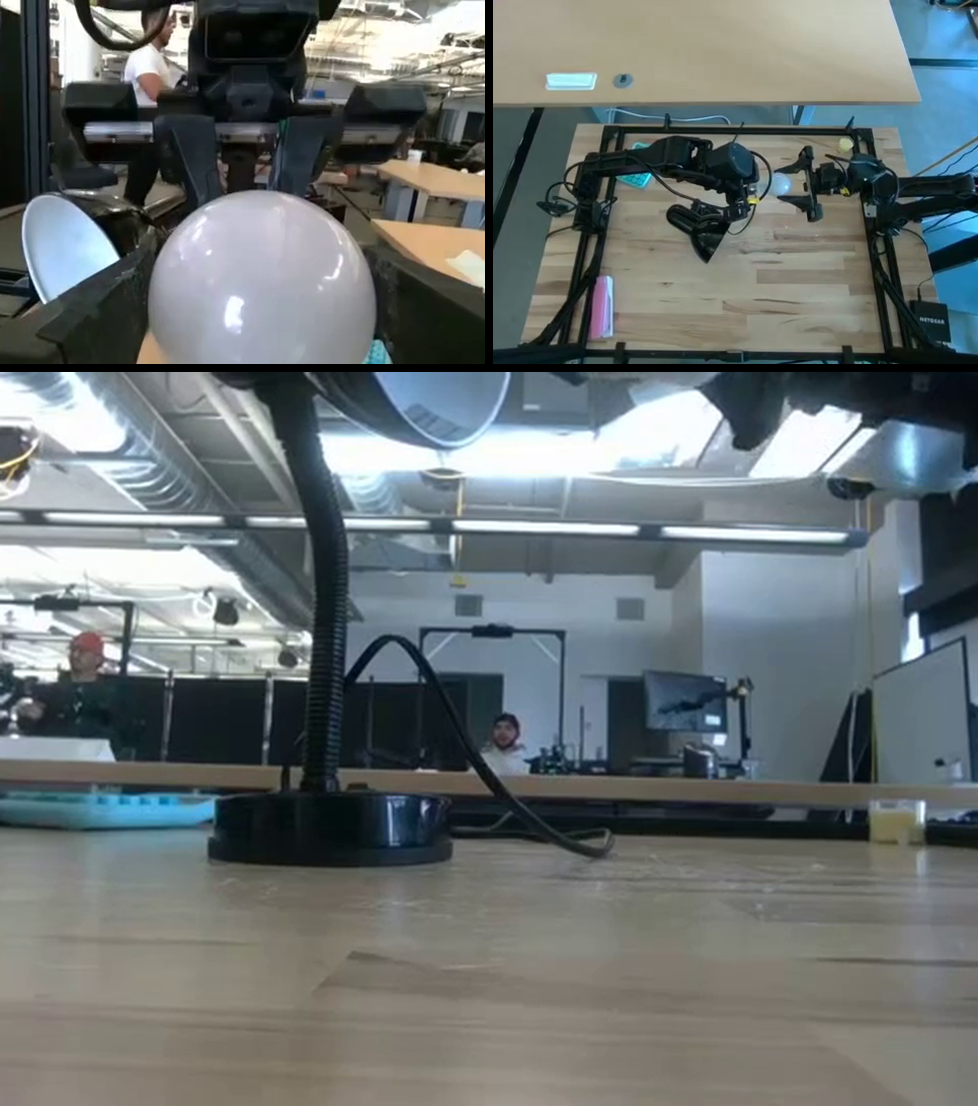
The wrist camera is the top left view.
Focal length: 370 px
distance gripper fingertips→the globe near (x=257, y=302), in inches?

About 1.1 inches from the globe near (x=257, y=302).

